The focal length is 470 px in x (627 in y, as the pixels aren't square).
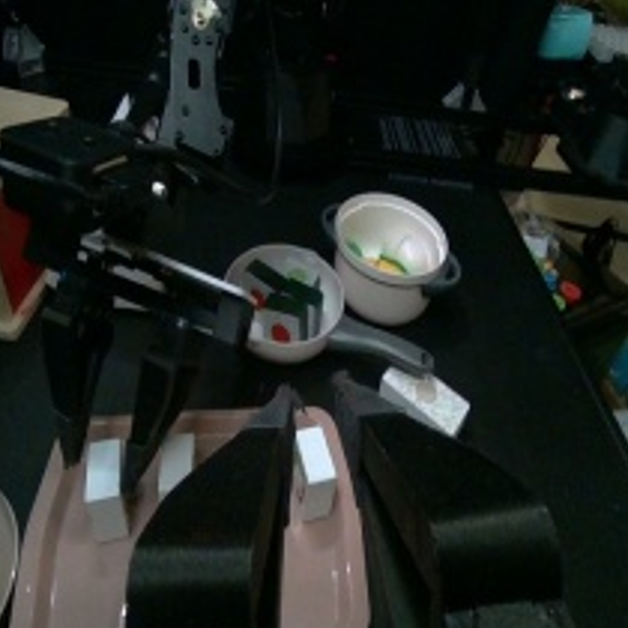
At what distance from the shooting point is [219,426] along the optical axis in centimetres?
34.4

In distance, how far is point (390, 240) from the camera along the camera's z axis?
0.484 m

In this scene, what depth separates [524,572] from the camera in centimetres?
7.1

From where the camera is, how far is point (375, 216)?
484mm

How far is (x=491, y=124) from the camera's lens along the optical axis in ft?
2.431

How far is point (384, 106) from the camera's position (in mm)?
739

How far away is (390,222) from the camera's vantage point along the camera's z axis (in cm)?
48.5
